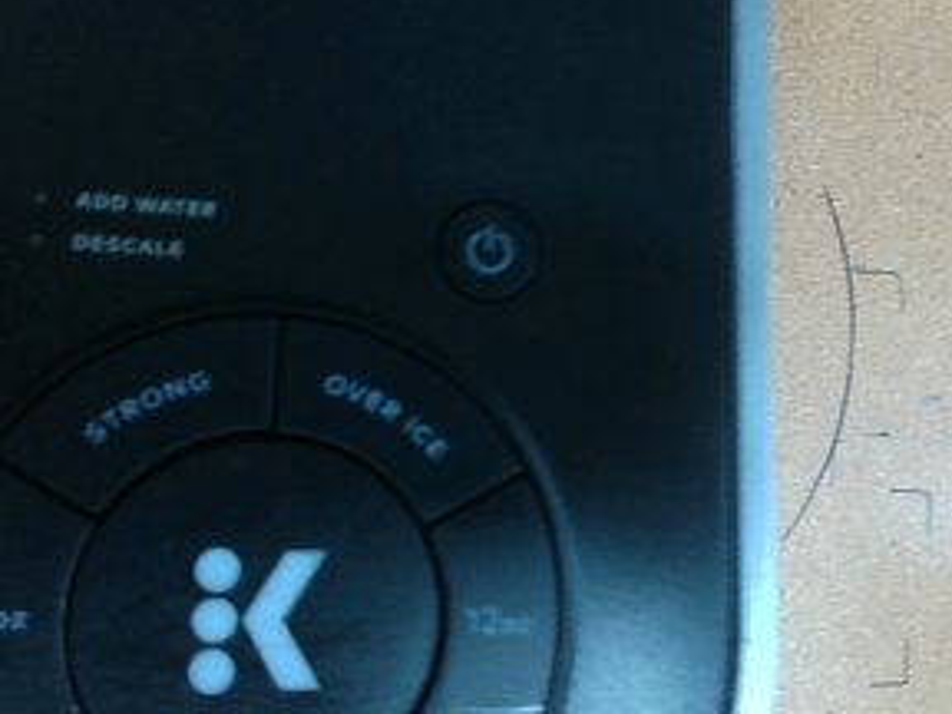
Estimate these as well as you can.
The button panel — how long is it? [cm] Roughly is fine. Digits only.
=> 3
How far apart, point to point, are the button panel at pixel [365, 352] and the power button at pixel [490, 252]? [cm] Roughly is fine. Digits only.
=> 2
